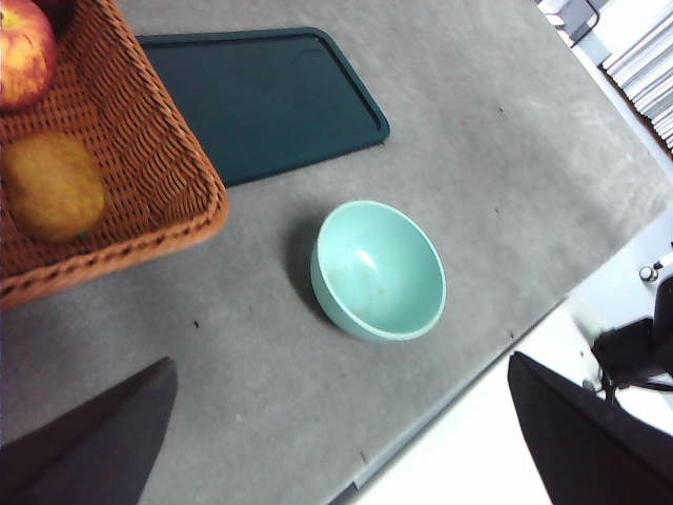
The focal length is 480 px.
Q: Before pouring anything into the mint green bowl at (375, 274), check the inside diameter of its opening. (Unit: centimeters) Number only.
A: 11.1
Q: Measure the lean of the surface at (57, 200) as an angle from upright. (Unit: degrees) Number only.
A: 65
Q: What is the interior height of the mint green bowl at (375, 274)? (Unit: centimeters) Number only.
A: 5.0
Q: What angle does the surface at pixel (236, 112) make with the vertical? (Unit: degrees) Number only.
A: 88
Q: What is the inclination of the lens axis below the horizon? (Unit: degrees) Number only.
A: 51
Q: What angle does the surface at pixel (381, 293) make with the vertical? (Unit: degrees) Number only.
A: 65
